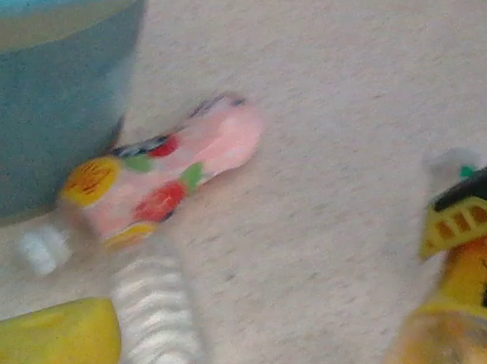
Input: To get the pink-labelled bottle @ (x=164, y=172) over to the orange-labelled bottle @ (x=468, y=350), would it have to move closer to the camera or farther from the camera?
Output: closer
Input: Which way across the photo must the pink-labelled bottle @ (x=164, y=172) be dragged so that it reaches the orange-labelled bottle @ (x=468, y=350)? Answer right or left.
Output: right
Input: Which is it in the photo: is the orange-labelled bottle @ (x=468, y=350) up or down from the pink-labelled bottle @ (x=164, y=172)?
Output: down
